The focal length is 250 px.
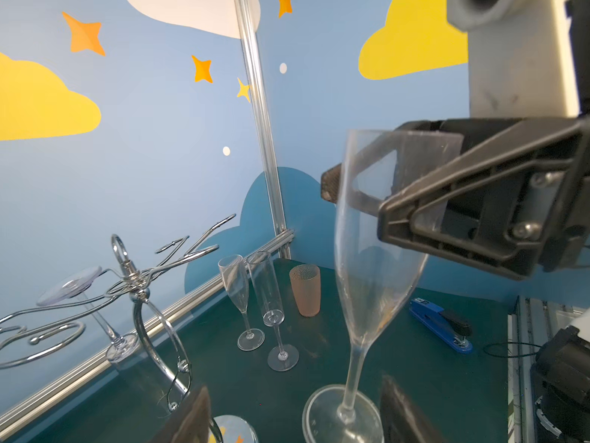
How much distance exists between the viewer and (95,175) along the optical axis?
523 millimetres

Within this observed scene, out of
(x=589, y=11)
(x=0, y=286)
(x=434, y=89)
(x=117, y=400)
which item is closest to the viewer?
(x=589, y=11)

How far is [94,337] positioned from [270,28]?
2.865 ft

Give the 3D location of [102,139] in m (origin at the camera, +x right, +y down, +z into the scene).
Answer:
(-0.397, -0.154, 0.531)

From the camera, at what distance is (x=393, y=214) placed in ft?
0.319

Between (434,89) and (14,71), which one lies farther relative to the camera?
(434,89)

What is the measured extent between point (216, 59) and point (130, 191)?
420mm

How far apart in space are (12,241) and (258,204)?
0.619 meters

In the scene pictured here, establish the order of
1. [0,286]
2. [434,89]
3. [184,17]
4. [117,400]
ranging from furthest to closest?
[184,17] > [434,89] > [117,400] > [0,286]

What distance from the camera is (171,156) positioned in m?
0.650

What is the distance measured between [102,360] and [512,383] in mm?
798

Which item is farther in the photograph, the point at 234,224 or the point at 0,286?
the point at 234,224

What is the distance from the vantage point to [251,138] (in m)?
0.869

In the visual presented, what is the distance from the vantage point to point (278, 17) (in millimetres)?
760

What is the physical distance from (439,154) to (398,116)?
62.7cm

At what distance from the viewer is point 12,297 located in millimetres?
425

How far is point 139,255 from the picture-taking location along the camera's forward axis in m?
0.598

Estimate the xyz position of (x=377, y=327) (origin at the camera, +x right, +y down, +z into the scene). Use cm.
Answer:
(4.8, 5.8, 14.3)

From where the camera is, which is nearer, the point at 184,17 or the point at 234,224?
the point at 184,17

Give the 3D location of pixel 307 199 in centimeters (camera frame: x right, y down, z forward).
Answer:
(4.2, -6.3, 90.3)

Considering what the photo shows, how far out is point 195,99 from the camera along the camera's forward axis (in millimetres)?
698

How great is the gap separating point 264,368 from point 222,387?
92 mm

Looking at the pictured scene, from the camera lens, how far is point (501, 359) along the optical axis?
471 millimetres
